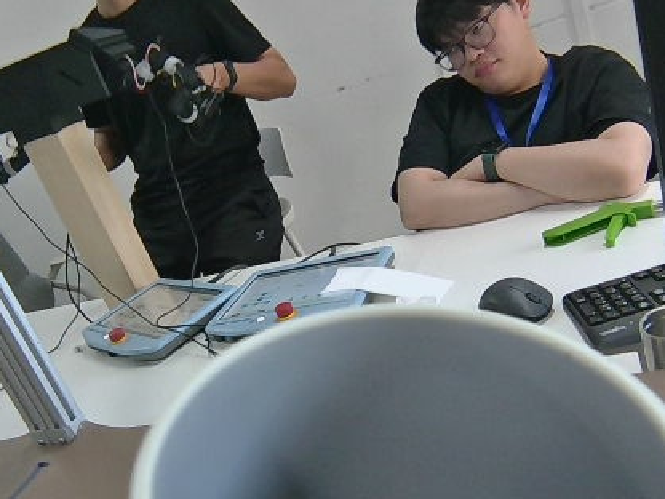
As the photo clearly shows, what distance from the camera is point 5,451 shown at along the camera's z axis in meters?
0.904

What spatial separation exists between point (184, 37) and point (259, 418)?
174.9 centimetres

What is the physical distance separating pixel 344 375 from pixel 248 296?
118.5 cm

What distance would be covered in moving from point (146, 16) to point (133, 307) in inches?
28.69

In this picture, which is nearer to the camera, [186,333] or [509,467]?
[509,467]

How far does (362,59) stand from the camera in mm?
2523

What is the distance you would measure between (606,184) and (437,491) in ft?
3.785

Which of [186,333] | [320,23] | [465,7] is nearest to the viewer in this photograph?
[186,333]

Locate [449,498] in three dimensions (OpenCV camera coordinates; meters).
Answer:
(0.024, 0.050, 0.147)

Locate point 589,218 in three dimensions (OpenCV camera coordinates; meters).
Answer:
(0.395, -0.047, 1.151)

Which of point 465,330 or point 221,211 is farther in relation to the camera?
point 221,211

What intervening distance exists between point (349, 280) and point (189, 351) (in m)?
0.300

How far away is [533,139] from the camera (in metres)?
1.404

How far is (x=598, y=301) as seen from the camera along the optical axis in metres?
0.910

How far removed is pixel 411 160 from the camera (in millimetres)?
1468

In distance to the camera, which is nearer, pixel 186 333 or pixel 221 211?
pixel 186 333

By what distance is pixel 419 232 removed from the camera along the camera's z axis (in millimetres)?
1404

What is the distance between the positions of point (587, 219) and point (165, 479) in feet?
3.684

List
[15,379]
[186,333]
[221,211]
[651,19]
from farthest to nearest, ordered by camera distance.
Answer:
[221,211] > [186,333] > [15,379] > [651,19]

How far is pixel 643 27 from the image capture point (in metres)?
0.522

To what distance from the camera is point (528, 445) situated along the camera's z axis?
0.131 metres

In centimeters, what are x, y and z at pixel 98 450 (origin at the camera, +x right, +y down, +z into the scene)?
(-26.5, 22.7, 82.0)

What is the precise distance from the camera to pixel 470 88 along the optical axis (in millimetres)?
1490
